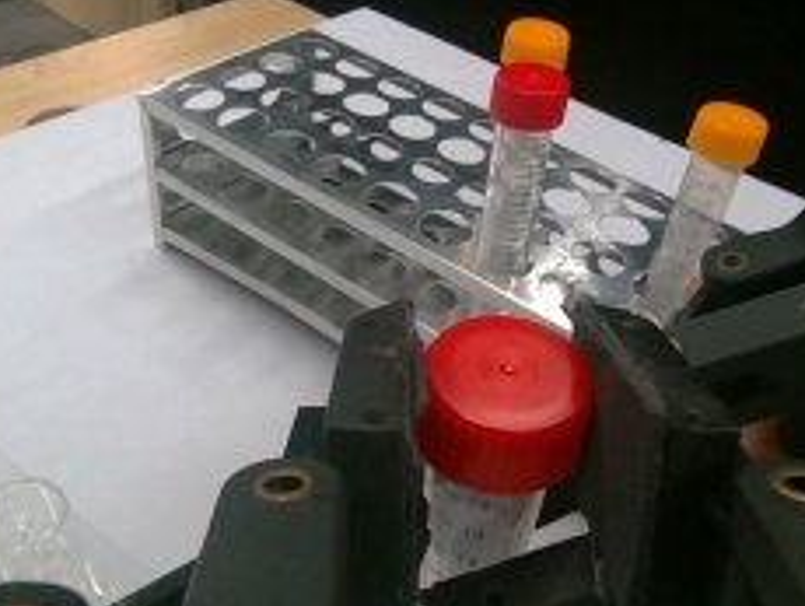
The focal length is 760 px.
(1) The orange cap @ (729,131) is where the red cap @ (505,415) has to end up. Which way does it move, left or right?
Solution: right
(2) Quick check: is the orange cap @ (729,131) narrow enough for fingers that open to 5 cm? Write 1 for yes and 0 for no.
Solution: 1
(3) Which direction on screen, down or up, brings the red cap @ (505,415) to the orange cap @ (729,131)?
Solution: up
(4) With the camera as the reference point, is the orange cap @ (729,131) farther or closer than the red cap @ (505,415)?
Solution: farther
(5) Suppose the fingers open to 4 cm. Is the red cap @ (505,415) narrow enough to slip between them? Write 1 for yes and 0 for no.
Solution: 1
